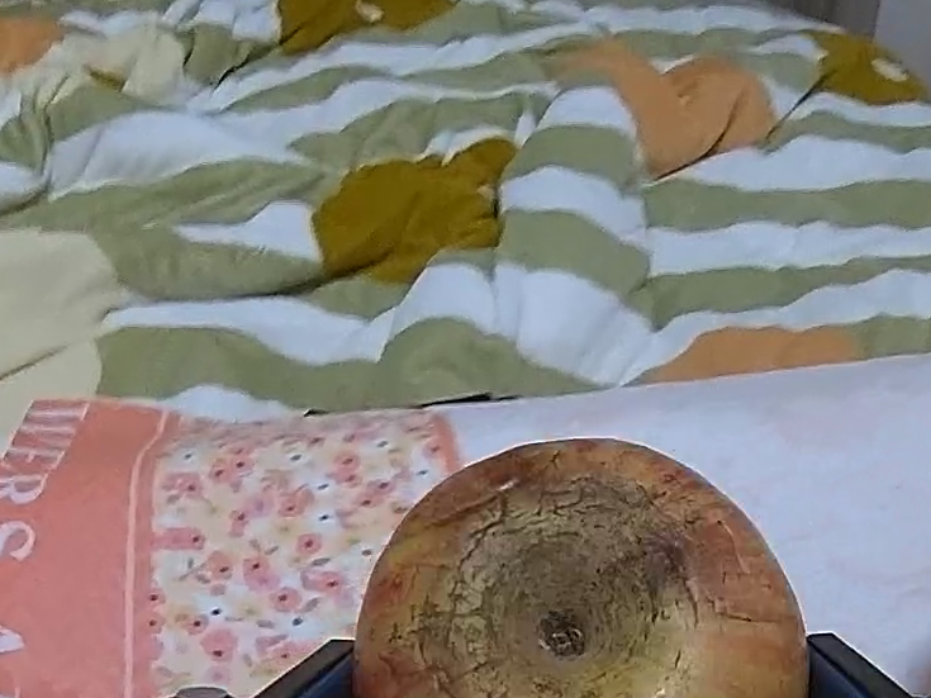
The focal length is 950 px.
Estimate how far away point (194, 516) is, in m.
0.298
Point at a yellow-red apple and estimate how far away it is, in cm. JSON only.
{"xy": [578, 666], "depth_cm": 12.0}
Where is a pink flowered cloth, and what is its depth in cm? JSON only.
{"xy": [79, 518], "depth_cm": 28.2}
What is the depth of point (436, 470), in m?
0.329
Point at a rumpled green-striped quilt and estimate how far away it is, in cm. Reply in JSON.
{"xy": [328, 191], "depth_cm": 74.1}
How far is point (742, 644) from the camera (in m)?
0.124
